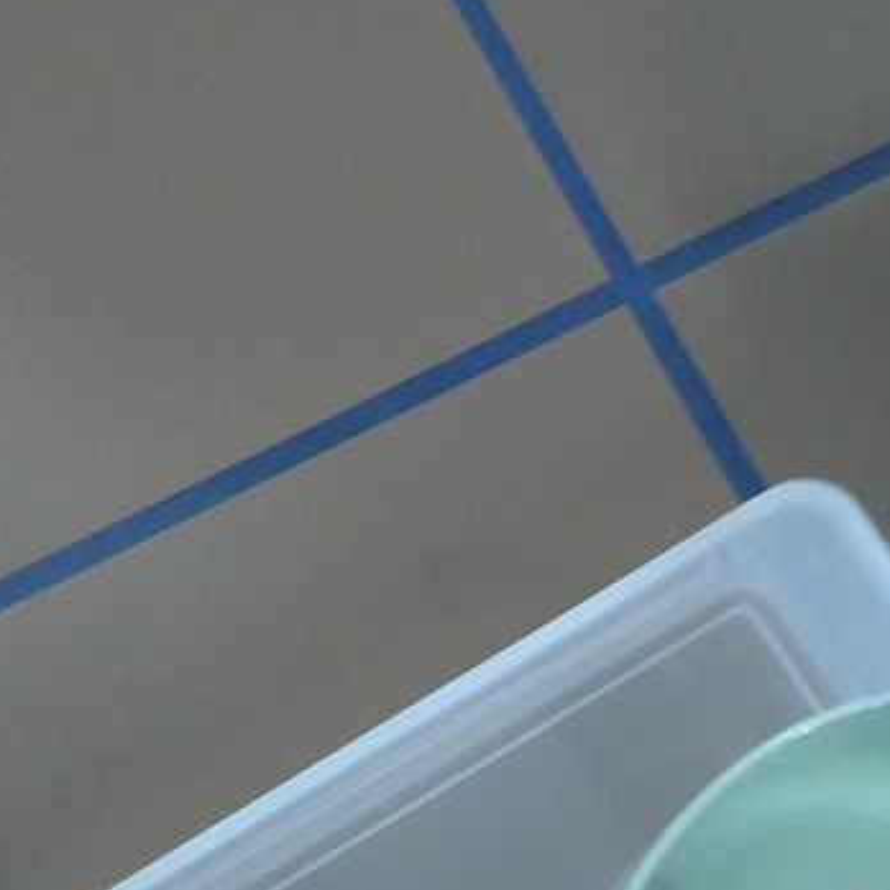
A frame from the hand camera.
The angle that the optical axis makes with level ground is 74 deg.
